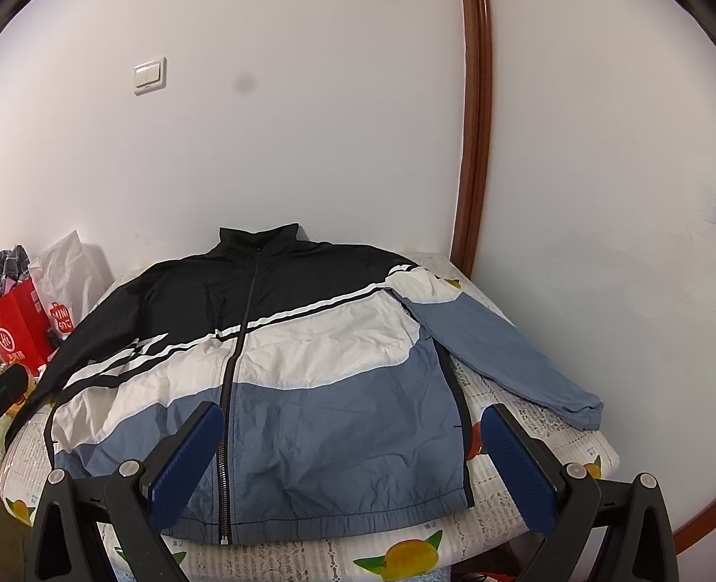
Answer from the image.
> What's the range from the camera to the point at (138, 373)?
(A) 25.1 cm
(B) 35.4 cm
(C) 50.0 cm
B
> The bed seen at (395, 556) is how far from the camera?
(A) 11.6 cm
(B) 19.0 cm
B
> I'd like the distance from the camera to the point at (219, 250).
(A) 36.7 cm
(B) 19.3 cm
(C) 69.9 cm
C
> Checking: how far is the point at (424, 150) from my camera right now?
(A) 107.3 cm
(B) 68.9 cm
B
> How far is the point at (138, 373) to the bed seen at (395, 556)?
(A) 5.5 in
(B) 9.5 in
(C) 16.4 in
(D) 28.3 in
C
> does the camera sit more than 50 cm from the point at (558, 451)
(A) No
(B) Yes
A
